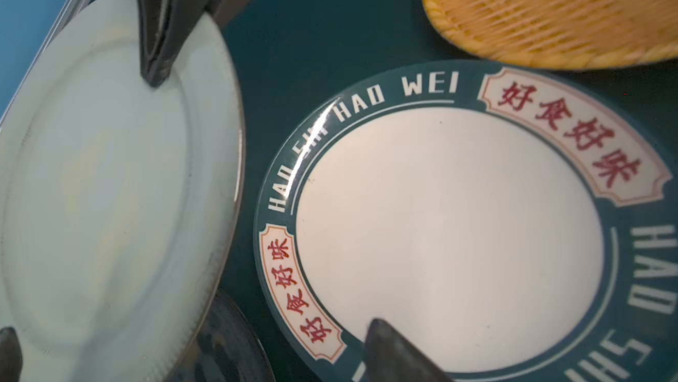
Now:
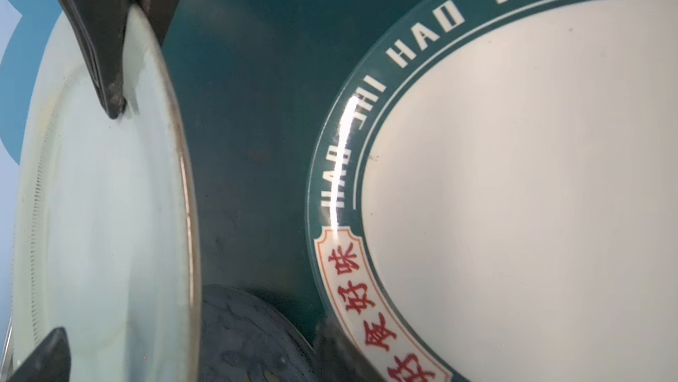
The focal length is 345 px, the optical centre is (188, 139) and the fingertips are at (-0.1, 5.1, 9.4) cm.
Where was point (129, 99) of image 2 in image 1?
[172, 74]
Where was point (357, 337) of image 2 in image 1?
[281, 304]
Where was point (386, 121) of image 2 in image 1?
[323, 156]
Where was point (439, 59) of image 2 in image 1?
[365, 122]
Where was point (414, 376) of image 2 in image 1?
[317, 331]
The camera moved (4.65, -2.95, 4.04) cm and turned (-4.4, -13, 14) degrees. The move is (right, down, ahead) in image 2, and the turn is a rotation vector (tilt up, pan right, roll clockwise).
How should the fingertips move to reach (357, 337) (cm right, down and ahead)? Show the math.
Same point in image 1: (281, 304)
Lens distortion: small
With the camera's turn undone = (281, 304) rotated by (4.4, 13, -14) degrees = (405, 249)
Disparity in y = 249 - 337 = -88 px
Pixels from centre = 249 - 139 = 110 px
Depth = (focal length * move down - pixels from centre * move ahead) / disparity = (345 * (-2.95) - 110 * 4.04) / (-88) = (-1017.75 - 444.4) / (-88) = -1462.15 / (-88) = 16.6 cm
Right of the camera ~ 8.1 cm
Down from the camera ~ 8.8 cm
From the fingertips = (right, down, depth) - fingertips = (8.1, 8.8, 16.6) - (-0.1, 5.1, 9.4) = (8.2, 3.7, 7.2) cm
Between the fingers? no
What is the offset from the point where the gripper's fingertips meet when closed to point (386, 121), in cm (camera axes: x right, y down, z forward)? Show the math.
Same point in image 1: (323, 156)
Lens distortion: small, but non-square pixels can throw off triangulation
Depth ~ 18.7 cm
Right of the camera = (x - centre x) * depth / focal length = (386 - 188) * 18.7 / 345 = 10.7 cm
Down from the camera = (y - centre y) * depth / focal length = (121 - 139) * 18.7 / 345 = -1.0 cm
From the fingertips = (right, down, depth) - fingertips = (10.7, -1.0, 18.7) - (-0.1, 5.1, 9.4) = (10.8, -6.1, 9.3) cm
Between the fingers? no
